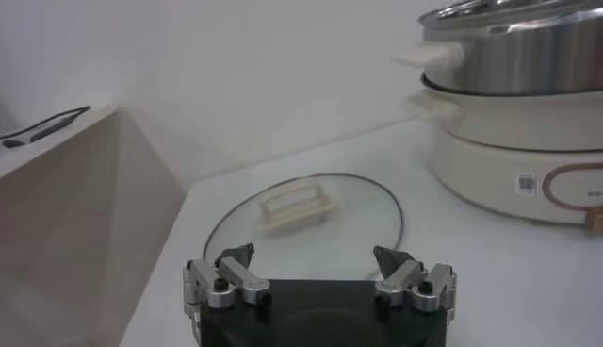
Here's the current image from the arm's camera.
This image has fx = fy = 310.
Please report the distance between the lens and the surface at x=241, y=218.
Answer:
Approximately 49.8 cm.
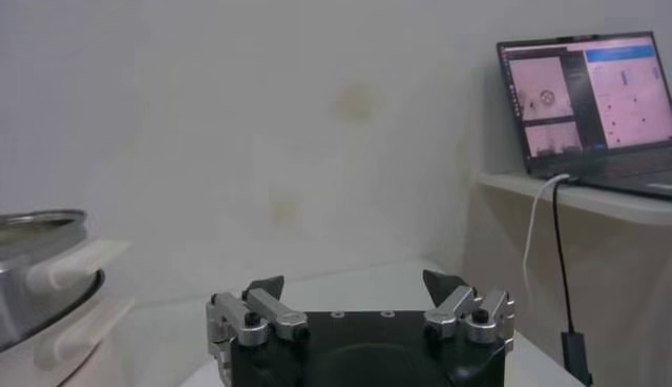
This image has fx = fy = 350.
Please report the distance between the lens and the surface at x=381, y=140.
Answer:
Approximately 66.4 cm.
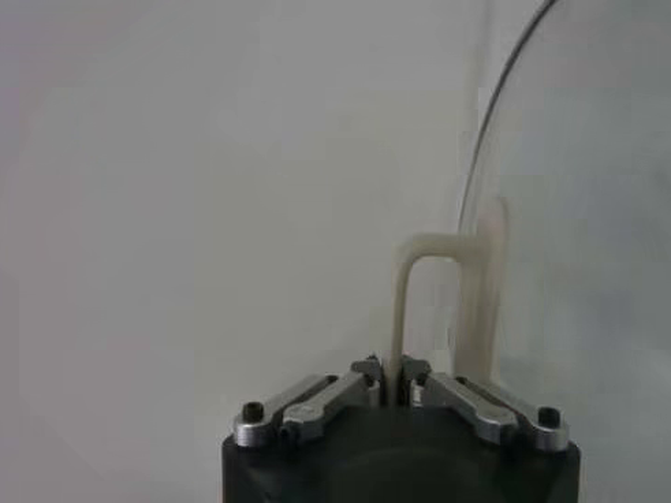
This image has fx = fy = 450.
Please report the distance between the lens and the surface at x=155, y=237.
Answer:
Approximately 46.5 cm.
